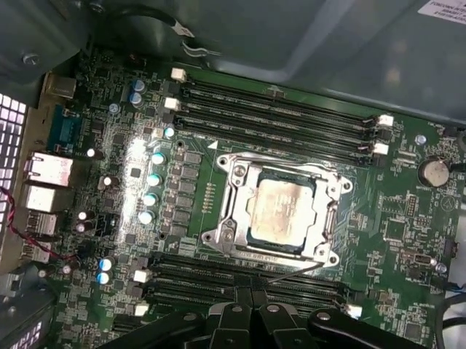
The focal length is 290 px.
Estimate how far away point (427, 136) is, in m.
0.224
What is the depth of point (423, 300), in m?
0.223
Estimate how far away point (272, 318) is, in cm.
10.6
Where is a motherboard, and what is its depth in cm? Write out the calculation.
Pixel: (211, 177)
Endpoints: (55, 195), (454, 242)
Size in pixels = √((454 − 55)² + (242 − 195)²) = 402 px
Physical size ≈ 29.0 cm
Distance = focal length × physical size ÷ size in pixels = 290 × 29.0 ÷ 402 = 20.9 cm
